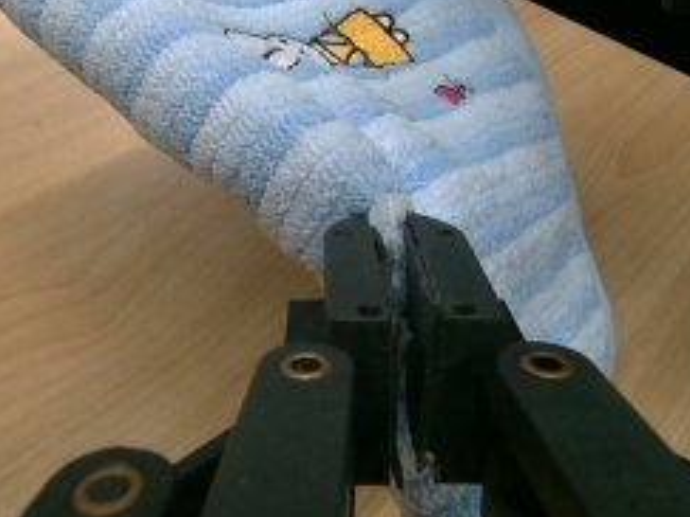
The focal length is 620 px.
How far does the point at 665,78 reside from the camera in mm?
370

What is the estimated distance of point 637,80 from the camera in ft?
1.193

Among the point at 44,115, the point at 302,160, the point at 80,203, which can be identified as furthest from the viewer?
the point at 44,115

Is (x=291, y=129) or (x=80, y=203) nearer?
(x=291, y=129)

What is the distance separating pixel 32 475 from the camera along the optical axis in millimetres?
188

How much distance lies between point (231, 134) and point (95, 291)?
144 millimetres

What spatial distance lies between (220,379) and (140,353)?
3.0 centimetres

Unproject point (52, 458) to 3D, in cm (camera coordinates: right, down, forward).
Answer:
(-9.2, 6.3, 19.1)

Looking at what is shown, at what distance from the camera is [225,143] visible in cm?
11.4

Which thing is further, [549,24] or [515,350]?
[549,24]

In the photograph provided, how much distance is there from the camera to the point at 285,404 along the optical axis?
2.51 inches

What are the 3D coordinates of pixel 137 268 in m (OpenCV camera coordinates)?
(-0.082, 0.004, 0.240)

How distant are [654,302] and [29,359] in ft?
0.791

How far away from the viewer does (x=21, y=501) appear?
18.3cm

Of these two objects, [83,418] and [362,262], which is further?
[83,418]

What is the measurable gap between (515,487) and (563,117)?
296 mm

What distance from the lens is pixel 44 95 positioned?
30.2 cm

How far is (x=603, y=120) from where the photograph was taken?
0.335m

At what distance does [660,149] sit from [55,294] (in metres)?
0.298

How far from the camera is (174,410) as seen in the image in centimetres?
20.5

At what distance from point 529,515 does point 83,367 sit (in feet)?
0.590

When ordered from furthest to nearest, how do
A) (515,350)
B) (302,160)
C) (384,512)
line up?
(384,512)
(302,160)
(515,350)

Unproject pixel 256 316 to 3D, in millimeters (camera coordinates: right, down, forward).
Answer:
(-33, 22, 232)
